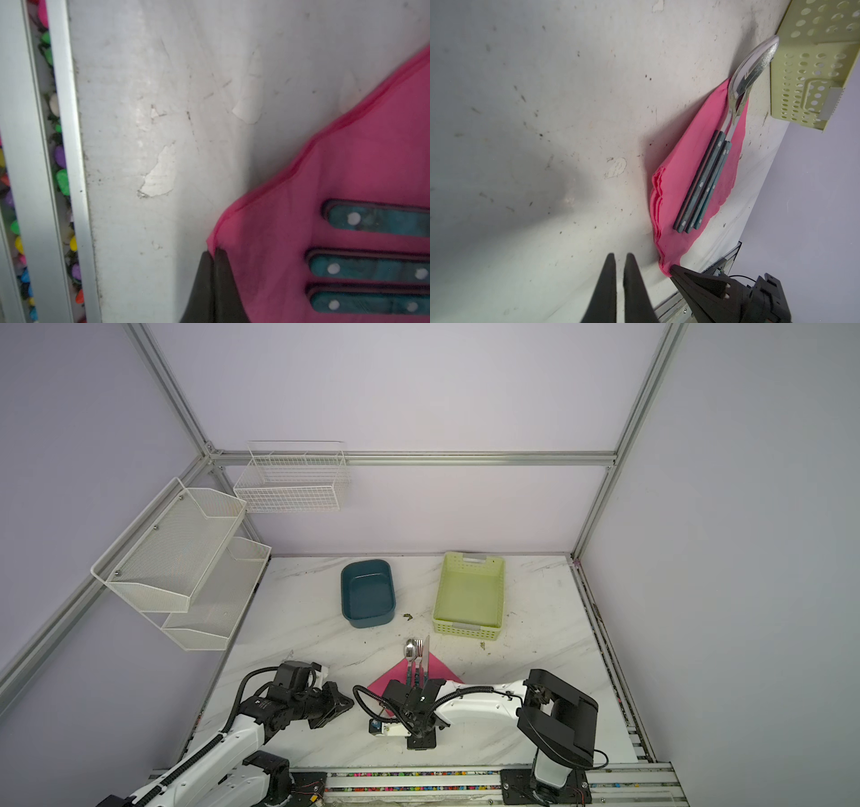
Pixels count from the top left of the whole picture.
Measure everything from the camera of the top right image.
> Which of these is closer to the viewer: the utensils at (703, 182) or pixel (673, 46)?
pixel (673, 46)
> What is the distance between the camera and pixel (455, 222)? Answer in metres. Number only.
0.064
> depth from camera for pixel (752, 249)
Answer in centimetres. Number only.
73.1
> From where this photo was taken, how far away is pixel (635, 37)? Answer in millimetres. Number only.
102
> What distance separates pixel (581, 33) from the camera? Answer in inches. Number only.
3.1
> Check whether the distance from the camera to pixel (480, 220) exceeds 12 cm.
No.
